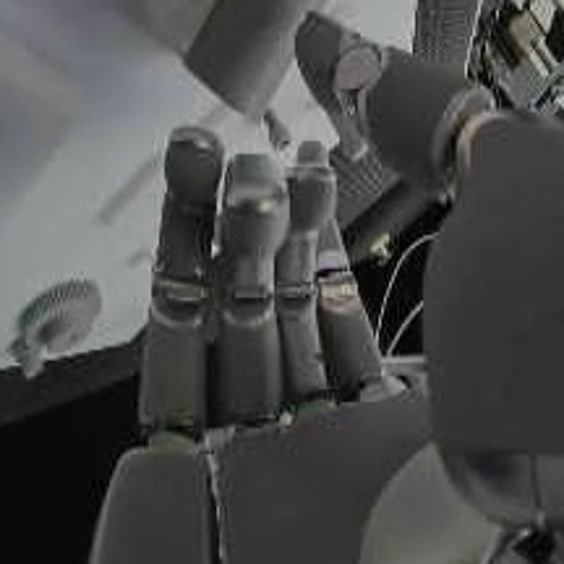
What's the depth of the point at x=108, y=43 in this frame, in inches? 4.5 in.
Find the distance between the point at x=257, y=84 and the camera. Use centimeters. 11.6 cm.
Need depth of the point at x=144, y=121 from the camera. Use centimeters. 15.9 cm.
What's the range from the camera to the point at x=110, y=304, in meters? 0.291 m.
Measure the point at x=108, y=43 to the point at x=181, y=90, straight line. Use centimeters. 4.5 cm.
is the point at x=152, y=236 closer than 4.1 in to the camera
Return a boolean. False
